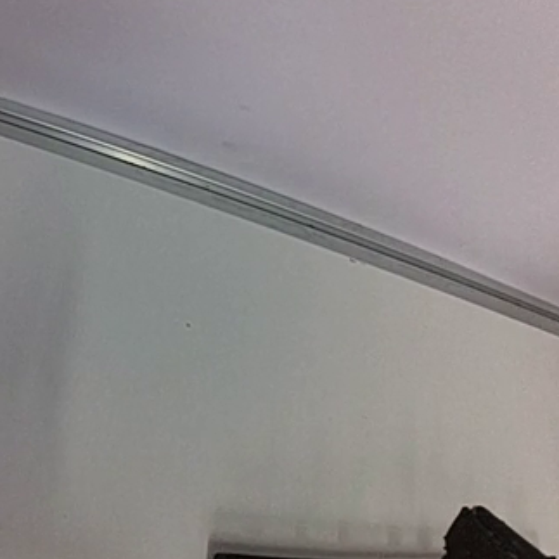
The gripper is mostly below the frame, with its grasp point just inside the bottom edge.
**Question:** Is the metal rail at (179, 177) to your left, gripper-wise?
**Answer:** Yes.

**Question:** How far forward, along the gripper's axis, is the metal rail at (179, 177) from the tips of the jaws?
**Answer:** 12.0 inches.

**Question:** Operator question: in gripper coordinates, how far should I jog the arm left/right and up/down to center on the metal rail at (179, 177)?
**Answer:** Left by 0.4 inches and down by 1.2 inches.

